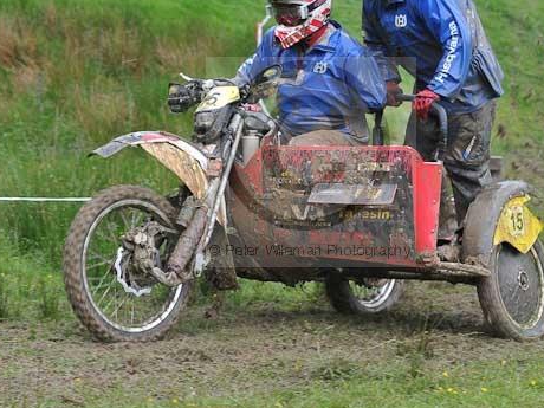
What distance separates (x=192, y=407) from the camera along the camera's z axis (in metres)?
12.2

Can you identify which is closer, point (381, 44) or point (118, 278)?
point (118, 278)

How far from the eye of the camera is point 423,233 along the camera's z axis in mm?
16040

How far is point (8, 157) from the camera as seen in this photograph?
2337cm

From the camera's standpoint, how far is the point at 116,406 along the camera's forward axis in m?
12.3

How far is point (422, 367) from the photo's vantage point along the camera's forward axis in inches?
561

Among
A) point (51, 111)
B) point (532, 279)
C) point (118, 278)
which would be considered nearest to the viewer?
point (118, 278)

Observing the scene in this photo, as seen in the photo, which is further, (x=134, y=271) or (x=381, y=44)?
(x=381, y=44)

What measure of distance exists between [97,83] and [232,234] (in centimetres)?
1345

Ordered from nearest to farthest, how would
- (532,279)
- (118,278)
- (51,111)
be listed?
(118,278) < (532,279) < (51,111)

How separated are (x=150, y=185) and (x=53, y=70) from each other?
27.3 feet

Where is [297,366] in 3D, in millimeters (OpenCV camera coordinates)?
(132, 839, 14366)

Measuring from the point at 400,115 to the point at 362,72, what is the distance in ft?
21.4

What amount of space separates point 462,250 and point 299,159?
4.62ft

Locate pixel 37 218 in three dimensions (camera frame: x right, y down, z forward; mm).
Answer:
(-1755, 106, 20734)

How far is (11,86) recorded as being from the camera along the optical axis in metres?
29.3

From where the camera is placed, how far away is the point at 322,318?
18.3 meters

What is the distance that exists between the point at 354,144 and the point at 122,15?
18.1 metres

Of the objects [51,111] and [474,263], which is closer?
[474,263]

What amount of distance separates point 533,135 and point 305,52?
1845 cm

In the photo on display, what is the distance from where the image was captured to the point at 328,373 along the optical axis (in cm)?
1382

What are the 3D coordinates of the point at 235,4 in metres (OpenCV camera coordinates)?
(-0.55, -3.02, 41.81)

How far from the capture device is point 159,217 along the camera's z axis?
15506mm
